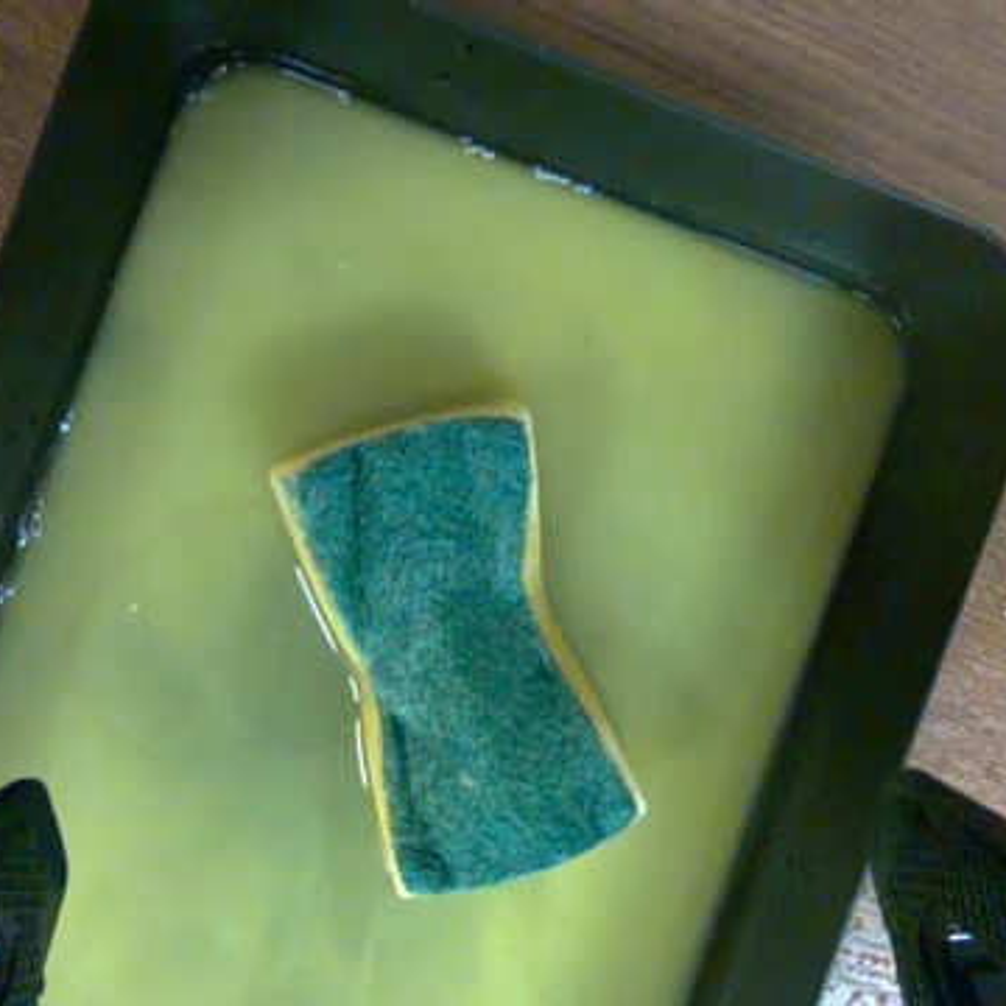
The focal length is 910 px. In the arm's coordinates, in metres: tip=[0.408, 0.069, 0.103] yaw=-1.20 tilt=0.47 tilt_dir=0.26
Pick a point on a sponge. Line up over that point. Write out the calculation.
Sponge: pixel (501, 781)
Spot straight below the gripper: (445, 689)
Gap right in the image ≈ 0.011 m
Gap up in the image ≈ -0.018 m
Image right, in the arm's axes = (cos(yaw), sin(yaw)) = (cos(-1.20), sin(-1.20)) = (0.362, -0.932)
Image up, in the arm's axes = (-sin(yaw), cos(yaw)) = (0.932, 0.362)
Move = gap right * image right + gap up * image up = 0.011 * (0.362, -0.932) + (-0.018) * (0.932, 0.362) = (-0.013, -0.017) m
Goal = tip + move = (0.408, 0.069) + (-0.013, -0.017) = (0.395, 0.052) m
Distance to move = sqrt((-0.013)^2 + (-0.017)^2) = 0.021 m
Lined up before the move (within 0.02 m)? 0.021 >= 0.02, so no
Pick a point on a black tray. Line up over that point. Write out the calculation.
Black tray: pixel (501, 93)
Spot straight below the gripper: (445, 689)
Gap right in the image ≈ 0.010 m
Gap up in the image ≈ 0.120 m
Image right, in the arm's axes = (cos(yaw), sin(yaw)) = (cos(-1.20), sin(-1.20)) = (0.362, -0.932)
Image up, in the arm's axes = (-sin(yaw), cos(yaw)) = (0.932, 0.362)
Move = gap right * image right + gap up * image up = 0.010 * (0.362, -0.932) + 0.120 * (0.932, 0.362) = (0.115, 0.034) m
Goal = tip + move = (0.408, 0.069) + (0.115, 0.034) = (0.523, 0.103) m
Distance to move = sqrt(0.115^2 + 0.034^2) = 0.120 m
Lined up before the move (within 0.02 m)? 0.120 >= 0.02, so no
